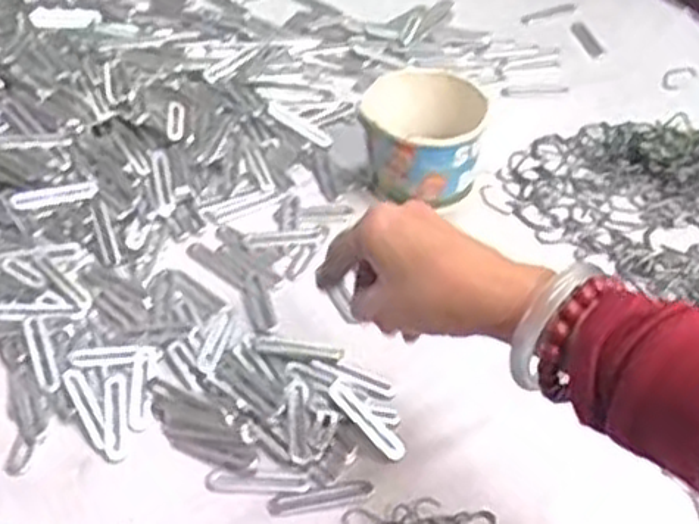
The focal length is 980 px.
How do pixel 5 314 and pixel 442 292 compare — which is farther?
pixel 5 314

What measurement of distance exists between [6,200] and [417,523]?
15.10 inches

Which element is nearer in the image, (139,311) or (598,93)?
(139,311)

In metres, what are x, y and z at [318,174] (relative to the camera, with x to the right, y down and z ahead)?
(-0.024, -0.069, 0.770)

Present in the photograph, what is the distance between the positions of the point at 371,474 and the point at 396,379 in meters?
0.074

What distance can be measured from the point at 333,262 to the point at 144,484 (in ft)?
0.556

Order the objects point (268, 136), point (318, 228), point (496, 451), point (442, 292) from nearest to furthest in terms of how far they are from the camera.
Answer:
point (442, 292)
point (496, 451)
point (318, 228)
point (268, 136)

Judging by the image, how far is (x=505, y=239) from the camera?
734 millimetres

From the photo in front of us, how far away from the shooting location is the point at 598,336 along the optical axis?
400 millimetres

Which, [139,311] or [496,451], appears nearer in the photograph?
[496,451]

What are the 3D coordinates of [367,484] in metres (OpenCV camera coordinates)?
(0.010, 0.127, 0.560)

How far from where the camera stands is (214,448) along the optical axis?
1.903 feet

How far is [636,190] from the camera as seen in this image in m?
0.756

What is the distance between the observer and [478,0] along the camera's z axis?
95.5 centimetres

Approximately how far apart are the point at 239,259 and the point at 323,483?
0.653 ft

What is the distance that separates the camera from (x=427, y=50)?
2.929 ft

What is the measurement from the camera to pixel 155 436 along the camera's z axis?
0.589m

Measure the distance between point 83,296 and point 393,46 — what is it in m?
0.383

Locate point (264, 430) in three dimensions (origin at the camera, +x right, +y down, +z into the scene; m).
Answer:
(-0.050, 0.099, 0.580)

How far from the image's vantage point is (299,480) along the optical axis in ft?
1.858

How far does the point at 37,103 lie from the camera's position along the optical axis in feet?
2.511

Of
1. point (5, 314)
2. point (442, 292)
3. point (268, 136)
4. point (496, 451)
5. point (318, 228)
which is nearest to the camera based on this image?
point (442, 292)

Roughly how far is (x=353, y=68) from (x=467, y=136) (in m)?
0.217
